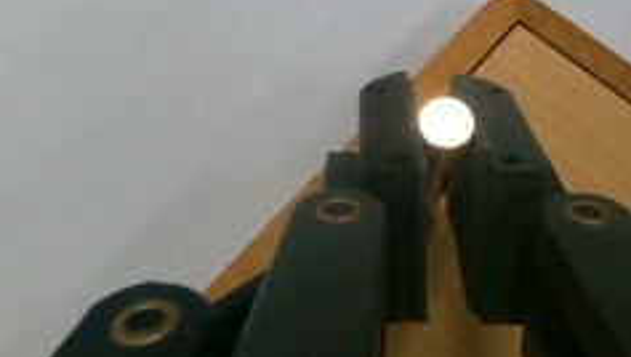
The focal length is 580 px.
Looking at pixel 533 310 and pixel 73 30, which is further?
pixel 73 30

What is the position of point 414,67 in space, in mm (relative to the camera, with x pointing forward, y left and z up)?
(152, -27, 30)

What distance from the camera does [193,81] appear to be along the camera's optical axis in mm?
151

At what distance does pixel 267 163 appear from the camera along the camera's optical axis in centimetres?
14.2

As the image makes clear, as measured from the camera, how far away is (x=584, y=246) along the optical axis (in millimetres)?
66

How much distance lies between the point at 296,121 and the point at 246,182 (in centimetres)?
2.0

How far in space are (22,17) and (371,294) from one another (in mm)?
138

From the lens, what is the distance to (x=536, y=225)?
73 mm

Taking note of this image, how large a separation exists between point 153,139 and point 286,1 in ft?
0.17

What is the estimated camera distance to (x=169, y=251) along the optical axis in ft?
0.44

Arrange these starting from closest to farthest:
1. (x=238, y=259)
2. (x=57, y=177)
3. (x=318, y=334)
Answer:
1. (x=318, y=334)
2. (x=238, y=259)
3. (x=57, y=177)

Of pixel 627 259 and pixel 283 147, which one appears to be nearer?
pixel 627 259

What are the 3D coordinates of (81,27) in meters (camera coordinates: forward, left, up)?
(0.157, 0.061, 0.040)

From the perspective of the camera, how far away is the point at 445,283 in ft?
0.38

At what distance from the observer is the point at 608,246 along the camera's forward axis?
0.07 metres

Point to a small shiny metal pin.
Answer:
[445, 123]

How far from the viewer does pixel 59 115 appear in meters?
0.15

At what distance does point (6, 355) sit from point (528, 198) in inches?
4.22
